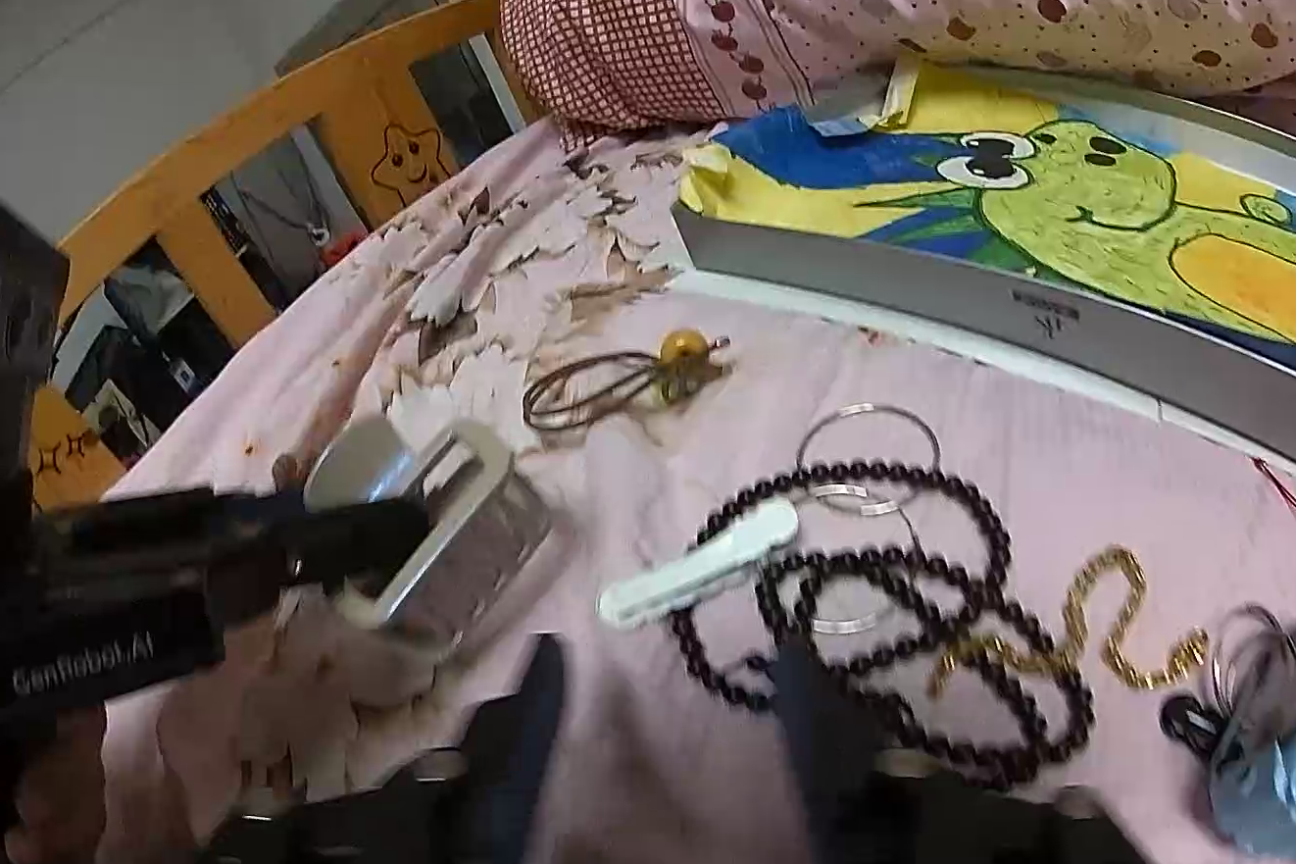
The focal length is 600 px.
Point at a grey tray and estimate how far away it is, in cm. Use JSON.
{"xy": [975, 305], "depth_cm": 18.0}
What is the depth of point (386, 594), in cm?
12.7
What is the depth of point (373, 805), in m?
0.066
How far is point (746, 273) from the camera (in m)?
0.261
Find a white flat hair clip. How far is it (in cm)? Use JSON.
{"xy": [701, 565], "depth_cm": 16.1}
